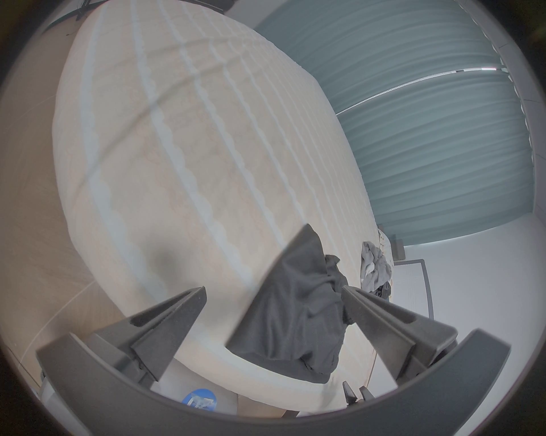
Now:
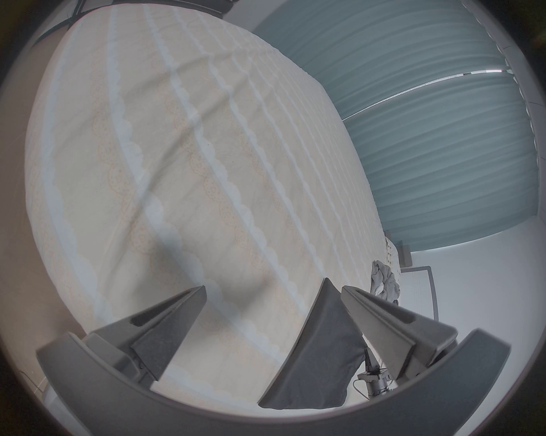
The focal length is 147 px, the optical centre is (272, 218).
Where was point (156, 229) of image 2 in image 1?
[155, 127]
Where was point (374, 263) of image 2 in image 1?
[365, 243]
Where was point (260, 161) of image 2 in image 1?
[244, 110]
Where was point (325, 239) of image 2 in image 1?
[306, 191]
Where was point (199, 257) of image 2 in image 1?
[182, 154]
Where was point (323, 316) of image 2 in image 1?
[302, 257]
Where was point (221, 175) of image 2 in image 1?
[210, 110]
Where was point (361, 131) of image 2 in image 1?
[355, 125]
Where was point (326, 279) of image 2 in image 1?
[306, 225]
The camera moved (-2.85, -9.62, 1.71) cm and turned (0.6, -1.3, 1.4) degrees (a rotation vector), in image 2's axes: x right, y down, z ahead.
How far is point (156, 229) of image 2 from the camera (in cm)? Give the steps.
In image 1: (155, 127)
Lens distortion: too large to triangulate
Estimated depth ≈ 9.6 cm
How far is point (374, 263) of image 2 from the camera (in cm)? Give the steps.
In image 1: (365, 243)
Lens distortion: too large to triangulate
Estimated depth ≈ 58.1 cm
